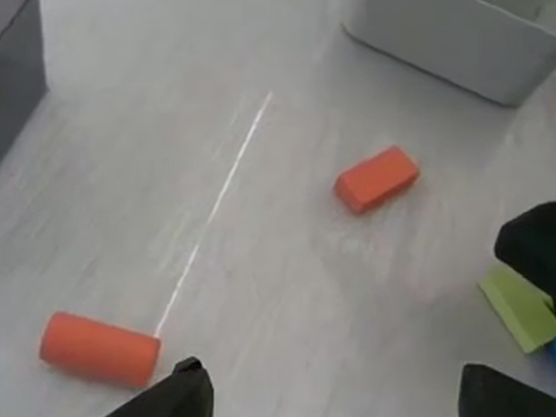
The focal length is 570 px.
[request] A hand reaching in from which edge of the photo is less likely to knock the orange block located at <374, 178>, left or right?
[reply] Left
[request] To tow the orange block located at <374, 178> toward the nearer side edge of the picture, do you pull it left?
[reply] No
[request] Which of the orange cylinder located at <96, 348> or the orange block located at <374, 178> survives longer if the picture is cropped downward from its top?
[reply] The orange cylinder
